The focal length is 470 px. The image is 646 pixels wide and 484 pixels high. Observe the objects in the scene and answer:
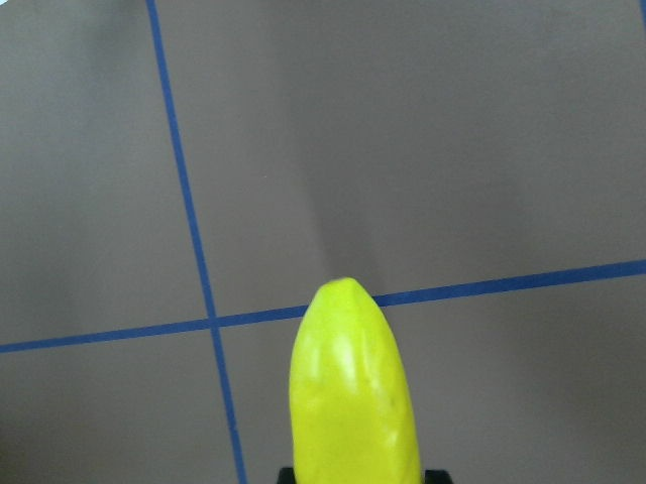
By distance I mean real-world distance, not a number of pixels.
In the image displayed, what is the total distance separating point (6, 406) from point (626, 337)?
0.694 m

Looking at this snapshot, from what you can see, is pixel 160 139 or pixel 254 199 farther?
pixel 160 139

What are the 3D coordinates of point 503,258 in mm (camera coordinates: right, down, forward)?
(136, 14, 352)

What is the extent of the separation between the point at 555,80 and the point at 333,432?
30.9 centimetres

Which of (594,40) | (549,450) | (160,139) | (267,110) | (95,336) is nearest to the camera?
(594,40)

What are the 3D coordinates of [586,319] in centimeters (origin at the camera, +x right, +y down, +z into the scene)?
(18.8, 5.6, 33.2)

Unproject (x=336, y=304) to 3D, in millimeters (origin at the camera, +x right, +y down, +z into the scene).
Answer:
(4, 20, 146)

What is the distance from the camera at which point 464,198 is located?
14.19 inches

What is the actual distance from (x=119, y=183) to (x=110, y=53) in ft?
0.450

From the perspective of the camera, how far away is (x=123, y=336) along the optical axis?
0.509 metres

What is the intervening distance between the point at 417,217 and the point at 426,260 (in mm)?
36

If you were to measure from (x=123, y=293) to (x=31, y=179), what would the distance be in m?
0.190

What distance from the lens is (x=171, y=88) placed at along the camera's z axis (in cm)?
46.5

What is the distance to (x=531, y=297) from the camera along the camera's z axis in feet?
1.135

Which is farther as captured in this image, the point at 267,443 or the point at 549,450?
the point at 267,443

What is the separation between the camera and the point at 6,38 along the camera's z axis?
55.7 centimetres

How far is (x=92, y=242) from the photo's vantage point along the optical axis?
20.45 inches

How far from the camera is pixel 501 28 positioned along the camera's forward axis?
0.344 meters

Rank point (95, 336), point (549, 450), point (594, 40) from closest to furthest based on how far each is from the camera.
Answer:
point (594, 40)
point (549, 450)
point (95, 336)

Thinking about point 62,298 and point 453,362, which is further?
point 62,298

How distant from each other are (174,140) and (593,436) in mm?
441

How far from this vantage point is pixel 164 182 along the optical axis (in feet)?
1.559

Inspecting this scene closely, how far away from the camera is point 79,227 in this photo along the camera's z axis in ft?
1.728
